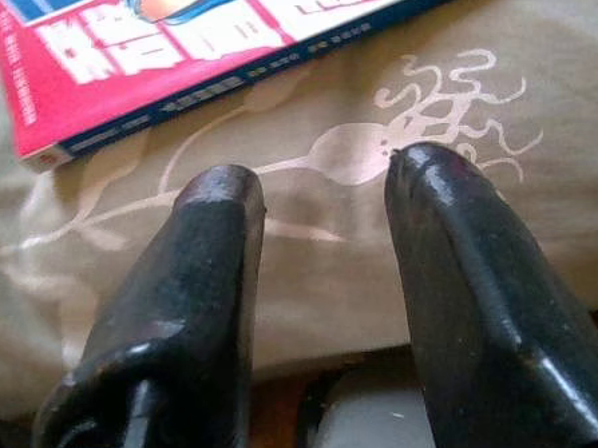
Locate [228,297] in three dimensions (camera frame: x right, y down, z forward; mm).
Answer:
(-8, 8, 62)

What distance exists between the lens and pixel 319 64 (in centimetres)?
18.9

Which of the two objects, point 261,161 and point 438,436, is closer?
point 438,436

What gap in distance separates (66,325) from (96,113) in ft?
0.287

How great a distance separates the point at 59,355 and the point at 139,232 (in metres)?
0.070

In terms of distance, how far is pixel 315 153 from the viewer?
186 millimetres

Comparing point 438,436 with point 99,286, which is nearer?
point 438,436

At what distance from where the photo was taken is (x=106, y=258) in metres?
0.210

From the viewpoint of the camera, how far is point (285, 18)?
187 mm

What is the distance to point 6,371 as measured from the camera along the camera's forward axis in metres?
0.235

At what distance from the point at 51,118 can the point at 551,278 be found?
0.197 m

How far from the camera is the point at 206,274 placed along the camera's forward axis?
0.062 meters

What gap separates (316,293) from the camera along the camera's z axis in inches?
7.62

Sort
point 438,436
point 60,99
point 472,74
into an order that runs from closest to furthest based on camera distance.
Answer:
point 438,436 < point 472,74 < point 60,99

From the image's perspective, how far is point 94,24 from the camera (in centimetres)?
21.0

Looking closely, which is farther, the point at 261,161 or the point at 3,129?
the point at 3,129

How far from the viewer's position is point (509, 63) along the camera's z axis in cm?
16.9

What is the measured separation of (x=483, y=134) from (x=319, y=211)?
60mm

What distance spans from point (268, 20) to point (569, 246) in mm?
126

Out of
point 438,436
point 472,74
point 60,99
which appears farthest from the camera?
point 60,99

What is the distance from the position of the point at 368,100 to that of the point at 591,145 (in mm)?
72

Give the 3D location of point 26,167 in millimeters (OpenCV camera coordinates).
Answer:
(-108, -22, 217)

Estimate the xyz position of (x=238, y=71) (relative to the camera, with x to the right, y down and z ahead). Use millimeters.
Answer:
(-21, -53, 190)
